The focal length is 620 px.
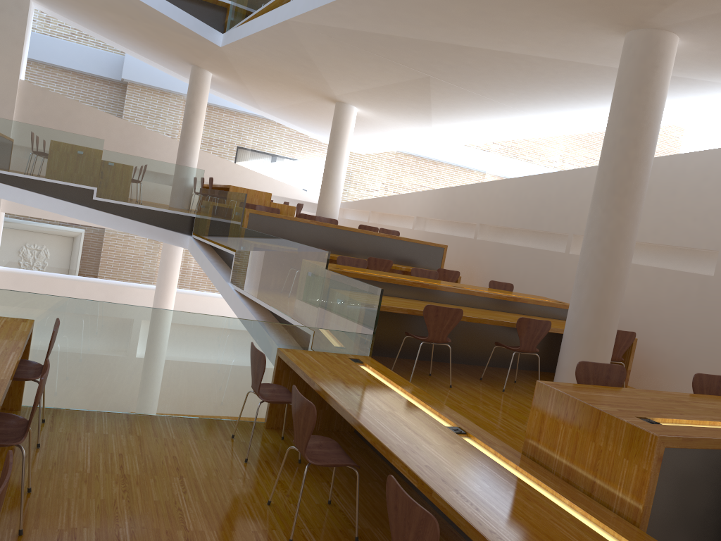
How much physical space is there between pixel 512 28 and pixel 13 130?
7.50 metres

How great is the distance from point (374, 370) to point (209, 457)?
128 centimetres

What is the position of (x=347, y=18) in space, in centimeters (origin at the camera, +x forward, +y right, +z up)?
(692, -14, 279)

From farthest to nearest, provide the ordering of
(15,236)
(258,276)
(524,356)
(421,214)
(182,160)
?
1. (15,236)
2. (182,160)
3. (421,214)
4. (258,276)
5. (524,356)

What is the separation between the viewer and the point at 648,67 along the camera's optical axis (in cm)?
516

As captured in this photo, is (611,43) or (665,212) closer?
(611,43)

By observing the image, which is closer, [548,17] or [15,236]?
[548,17]

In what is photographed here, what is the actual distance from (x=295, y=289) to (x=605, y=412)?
13.5 feet

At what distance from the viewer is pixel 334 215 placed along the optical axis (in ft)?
38.8

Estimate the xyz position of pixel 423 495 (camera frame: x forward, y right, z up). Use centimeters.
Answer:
(389, 39, -140)

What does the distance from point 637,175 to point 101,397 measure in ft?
14.9

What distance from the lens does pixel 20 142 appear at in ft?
31.0

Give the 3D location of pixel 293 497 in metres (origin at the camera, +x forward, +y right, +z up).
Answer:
(3.57, -0.38, -1.30)

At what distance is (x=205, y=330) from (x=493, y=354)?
3.40 m

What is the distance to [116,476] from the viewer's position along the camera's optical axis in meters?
3.44

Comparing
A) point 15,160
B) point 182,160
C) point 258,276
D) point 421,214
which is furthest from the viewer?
point 182,160

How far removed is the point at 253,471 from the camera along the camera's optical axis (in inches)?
151

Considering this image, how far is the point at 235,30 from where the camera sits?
31.8 feet

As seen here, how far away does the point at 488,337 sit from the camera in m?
6.66

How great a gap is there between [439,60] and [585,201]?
2.63 metres

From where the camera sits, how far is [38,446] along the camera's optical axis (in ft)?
11.8

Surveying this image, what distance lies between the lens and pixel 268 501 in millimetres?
3423

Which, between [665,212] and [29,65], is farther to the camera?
[29,65]
